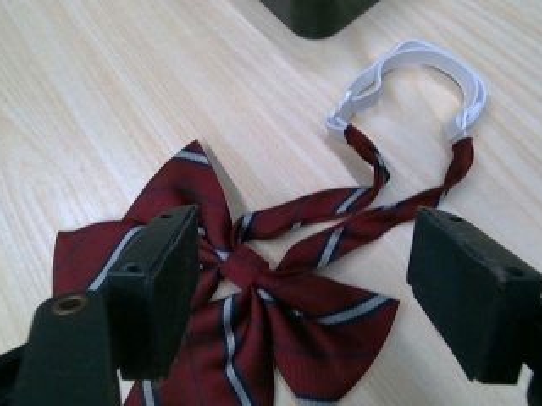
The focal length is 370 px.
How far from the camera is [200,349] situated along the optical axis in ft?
0.511

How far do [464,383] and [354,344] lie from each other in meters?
0.048

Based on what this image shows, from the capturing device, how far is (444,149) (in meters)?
0.176

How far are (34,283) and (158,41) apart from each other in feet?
0.474

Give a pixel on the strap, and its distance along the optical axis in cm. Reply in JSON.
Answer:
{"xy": [420, 58], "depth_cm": 18.6}

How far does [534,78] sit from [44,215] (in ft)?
0.837

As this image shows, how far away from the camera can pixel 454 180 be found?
16.2cm

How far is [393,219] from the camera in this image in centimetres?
16.4

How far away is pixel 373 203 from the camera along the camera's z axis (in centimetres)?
17.2

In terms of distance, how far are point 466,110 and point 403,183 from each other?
0.042 m

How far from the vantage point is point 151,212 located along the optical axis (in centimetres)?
17.6

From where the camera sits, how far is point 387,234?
168mm

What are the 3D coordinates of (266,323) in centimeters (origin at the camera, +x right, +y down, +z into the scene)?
(-0.2, 5.0, 15.2)

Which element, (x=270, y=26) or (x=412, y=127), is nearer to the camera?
(x=412, y=127)

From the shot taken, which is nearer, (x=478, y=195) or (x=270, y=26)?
(x=478, y=195)

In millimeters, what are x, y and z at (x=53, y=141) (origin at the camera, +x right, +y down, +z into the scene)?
(-119, -34, 199)

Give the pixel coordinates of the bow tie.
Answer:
[249,296]

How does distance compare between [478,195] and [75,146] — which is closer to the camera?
[478,195]

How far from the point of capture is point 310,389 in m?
0.147
